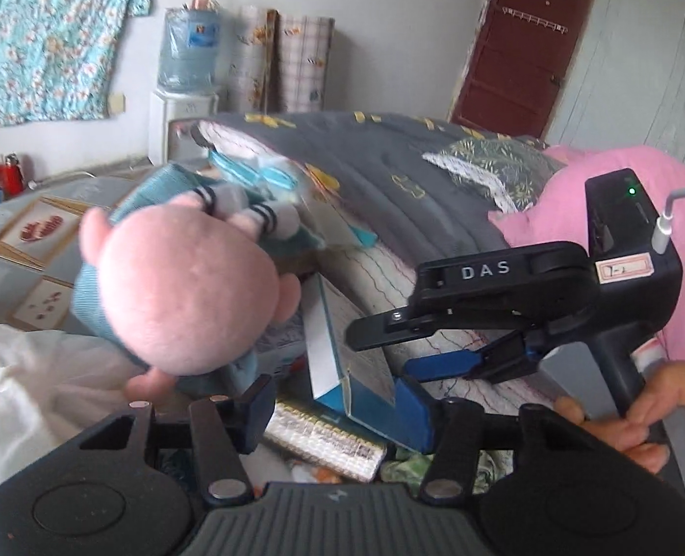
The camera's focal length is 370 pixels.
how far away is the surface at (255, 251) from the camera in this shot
Its depth is about 0.189 m.
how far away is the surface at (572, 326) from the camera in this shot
Its depth is about 0.135 m.
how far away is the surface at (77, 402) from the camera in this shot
Its depth is about 0.131 m.
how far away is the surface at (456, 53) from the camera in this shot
Its depth is about 2.205 m.
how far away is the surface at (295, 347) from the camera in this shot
Its depth is about 0.235 m.
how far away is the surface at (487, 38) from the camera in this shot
Its depth is about 2.116 m.
